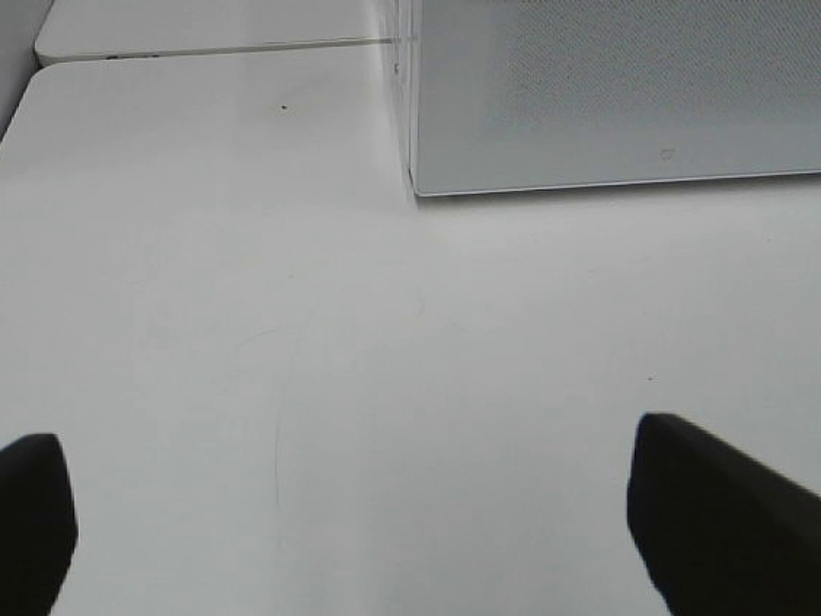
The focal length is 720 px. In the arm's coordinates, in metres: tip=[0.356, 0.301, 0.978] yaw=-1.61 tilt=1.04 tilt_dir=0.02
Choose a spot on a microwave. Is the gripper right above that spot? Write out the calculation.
Microwave: at (518, 93)
Spot straight below the gripper: below the picture
Error right in the picture: about 0.096 m
Error up in the picture: about 0.355 m
Picture right, in the arm's axes = (cos(yaw), sin(yaw)) = (cos(-1.61), sin(-1.61)) = (-0.039, -0.999)
Picture up, in the arm's axes = (-sin(yaw), cos(yaw)) = (0.999, -0.039)
Move = error right * picture right + error up * picture up = 0.096 * (-0.039, -0.999) + 0.355 * (0.999, -0.039) = (0.351, -0.110) m
New position = tip + move = (0.356, 0.301) + (0.351, -0.110) = (0.707, 0.191) m
Distance to move = sqrt(0.351^2 + (-0.110)^2) = 0.368 m
Lined up (within 0.02 m)? 0.368 >= 0.02, so no
